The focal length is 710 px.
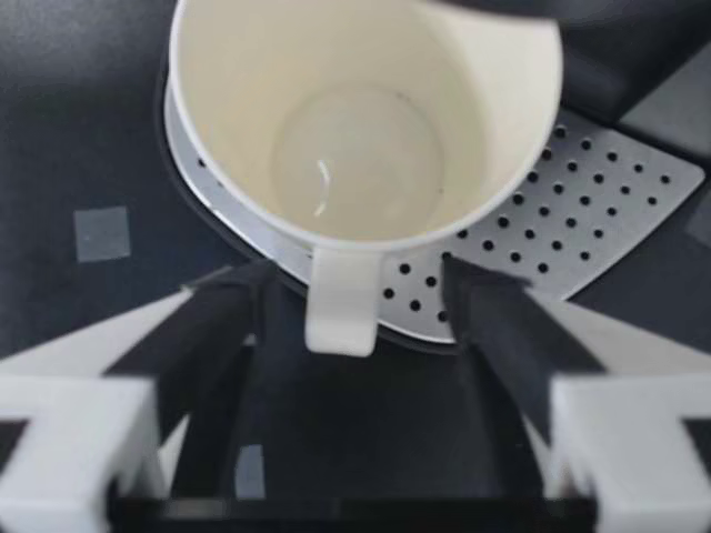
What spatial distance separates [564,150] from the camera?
229mm

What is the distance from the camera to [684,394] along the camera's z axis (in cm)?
6.5

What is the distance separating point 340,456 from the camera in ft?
0.813

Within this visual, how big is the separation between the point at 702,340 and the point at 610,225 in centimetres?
6.6

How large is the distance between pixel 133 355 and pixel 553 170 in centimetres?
18.2

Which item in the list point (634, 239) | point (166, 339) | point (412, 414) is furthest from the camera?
point (412, 414)

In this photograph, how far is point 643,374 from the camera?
6.8cm

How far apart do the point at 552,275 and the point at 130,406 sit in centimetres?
18.0

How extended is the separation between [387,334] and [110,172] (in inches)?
4.72

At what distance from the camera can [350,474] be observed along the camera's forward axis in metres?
0.247

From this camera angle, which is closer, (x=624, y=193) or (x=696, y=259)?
(x=624, y=193)

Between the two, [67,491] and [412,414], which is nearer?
[67,491]

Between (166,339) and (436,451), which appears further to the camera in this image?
(436,451)

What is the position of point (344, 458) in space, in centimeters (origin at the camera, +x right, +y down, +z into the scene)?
(-0.3, 6.4, 24.8)

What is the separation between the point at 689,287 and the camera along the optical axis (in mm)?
257

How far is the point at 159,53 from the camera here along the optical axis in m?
0.264

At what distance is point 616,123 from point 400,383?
0.113 m

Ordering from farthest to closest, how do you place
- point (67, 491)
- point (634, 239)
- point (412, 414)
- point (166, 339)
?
point (412, 414) → point (634, 239) → point (166, 339) → point (67, 491)

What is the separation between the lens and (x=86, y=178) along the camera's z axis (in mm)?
258

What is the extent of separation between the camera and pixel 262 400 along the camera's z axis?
0.249 metres

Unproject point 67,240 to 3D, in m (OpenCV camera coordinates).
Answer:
(-0.103, -0.013, 0.255)

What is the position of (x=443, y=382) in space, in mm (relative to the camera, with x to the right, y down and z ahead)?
(33, 38, 251)

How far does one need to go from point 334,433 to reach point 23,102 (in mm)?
166
